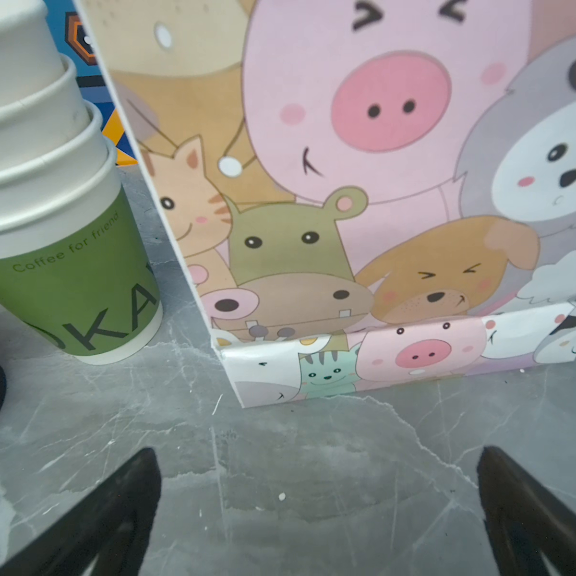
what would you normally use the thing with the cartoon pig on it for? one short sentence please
it looks like a paper gift bag, which is normally used for carrying gifts or small items.

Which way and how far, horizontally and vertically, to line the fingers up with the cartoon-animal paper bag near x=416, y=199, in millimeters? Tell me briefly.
Correction is 31 mm to the right and 64 mm up.

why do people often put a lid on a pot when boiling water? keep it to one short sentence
a lid traps heat so the water boils faster.

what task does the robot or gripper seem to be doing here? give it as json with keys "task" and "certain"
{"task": "possibly reaching toward the items on the grey surface, with nothing clearly gripped yet", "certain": false}

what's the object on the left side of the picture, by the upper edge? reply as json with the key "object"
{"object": "stack of paper cups"}

